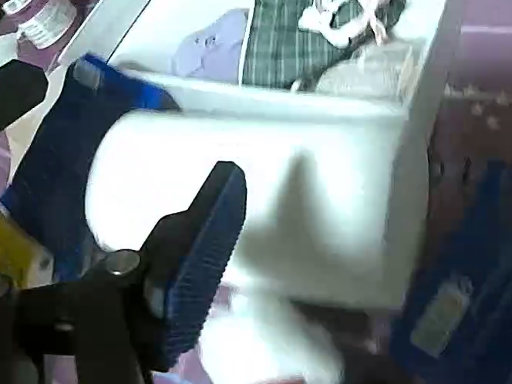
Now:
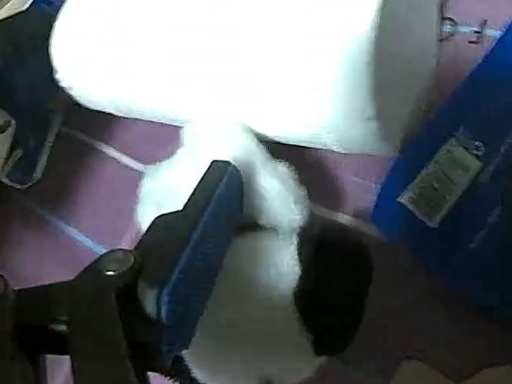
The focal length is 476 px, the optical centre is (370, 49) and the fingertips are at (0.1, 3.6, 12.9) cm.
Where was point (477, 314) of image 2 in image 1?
out of view
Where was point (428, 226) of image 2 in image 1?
[432, 357]
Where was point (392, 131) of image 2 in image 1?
[399, 290]
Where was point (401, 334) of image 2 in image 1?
out of view
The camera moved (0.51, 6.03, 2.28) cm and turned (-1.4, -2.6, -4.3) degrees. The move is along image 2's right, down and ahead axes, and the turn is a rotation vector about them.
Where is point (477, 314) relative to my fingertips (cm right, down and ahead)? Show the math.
Match in image 1: out of view, so can't triangulate
Depth ≈ 11.4 cm
Right of the camera ≈ 3.0 cm
Down from the camera ≈ 7.3 cm
Offset = (right, down, depth) − fingertips = (3.0, 7.3, 11.4) − (0.1, 3.6, 12.9) = (2.9, 3.7, -1.5) cm
Is that point where the fingertips would close? no
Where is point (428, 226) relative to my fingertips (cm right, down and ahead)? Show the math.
Match in image 1: (432, 357)
Lens distortion: too large to triangulate
Depth ≈ 13.0 cm
Right of the camera ≈ 1.7 cm
Down from the camera ≈ 5.1 cm
Offset = (right, down, depth) − fingertips = (1.7, 5.1, 13.0) − (0.1, 3.6, 12.9) = (1.6, 1.5, 0.1) cm
Is that point where the fingertips would close? maybe
